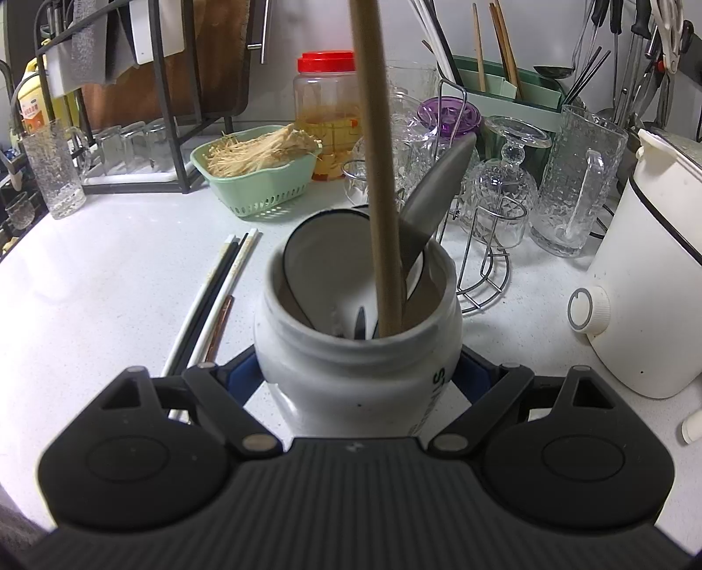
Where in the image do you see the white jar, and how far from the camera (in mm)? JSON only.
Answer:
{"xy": [358, 364], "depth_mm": 82}

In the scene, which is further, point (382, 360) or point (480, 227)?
point (480, 227)

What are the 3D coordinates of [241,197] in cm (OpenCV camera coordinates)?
(-11.8, -7.8, 31.6)

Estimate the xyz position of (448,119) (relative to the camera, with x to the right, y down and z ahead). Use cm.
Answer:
(7.7, -12.8, 24.4)

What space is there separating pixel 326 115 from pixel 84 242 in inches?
14.22

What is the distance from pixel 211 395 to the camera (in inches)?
2.78

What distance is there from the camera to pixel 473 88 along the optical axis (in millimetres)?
323

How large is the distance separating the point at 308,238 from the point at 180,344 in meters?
0.178

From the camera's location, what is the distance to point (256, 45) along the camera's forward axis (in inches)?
13.62

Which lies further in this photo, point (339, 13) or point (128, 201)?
point (128, 201)

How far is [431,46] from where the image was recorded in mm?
292

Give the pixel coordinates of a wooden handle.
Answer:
(377, 167)

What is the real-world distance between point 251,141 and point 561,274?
372 millimetres

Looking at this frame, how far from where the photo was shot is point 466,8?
0.307 m

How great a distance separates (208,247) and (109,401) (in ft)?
0.897

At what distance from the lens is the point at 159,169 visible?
1.352ft

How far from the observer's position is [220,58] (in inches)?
13.88

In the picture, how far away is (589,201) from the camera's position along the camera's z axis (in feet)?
0.757

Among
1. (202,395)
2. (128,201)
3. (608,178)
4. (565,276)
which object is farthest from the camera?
(128,201)
